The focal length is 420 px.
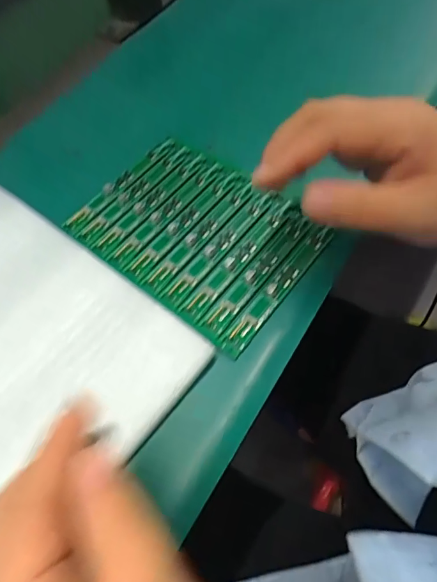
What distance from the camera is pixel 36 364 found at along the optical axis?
0.246 meters

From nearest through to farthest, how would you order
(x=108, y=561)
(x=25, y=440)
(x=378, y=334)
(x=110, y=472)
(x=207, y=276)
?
1. (x=108, y=561)
2. (x=110, y=472)
3. (x=25, y=440)
4. (x=207, y=276)
5. (x=378, y=334)

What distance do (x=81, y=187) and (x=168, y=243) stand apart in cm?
56.9

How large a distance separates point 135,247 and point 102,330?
66mm

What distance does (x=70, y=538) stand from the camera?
0.123 metres

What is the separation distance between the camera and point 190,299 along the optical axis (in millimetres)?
267

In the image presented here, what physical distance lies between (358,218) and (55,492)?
0.555 ft

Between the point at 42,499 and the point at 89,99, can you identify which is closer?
the point at 42,499

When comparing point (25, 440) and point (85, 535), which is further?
point (25, 440)

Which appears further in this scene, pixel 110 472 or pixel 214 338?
pixel 214 338

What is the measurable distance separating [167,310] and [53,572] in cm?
15.5

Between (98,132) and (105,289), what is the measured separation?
1.831 feet

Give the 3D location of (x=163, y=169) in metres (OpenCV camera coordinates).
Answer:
(-0.042, -0.094, 0.328)

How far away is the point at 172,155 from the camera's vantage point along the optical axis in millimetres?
334

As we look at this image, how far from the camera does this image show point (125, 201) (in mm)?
314

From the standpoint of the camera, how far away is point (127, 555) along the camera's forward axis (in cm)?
12.5

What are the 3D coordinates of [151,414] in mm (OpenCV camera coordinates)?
(-36, 67, 229)

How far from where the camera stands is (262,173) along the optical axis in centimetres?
21.3

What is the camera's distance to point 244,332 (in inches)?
9.90

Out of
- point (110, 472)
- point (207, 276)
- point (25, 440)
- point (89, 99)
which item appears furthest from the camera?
point (89, 99)

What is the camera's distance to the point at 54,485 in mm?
133

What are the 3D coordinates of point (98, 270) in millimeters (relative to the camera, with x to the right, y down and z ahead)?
(-76, -13, 269)

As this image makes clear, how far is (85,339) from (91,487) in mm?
127
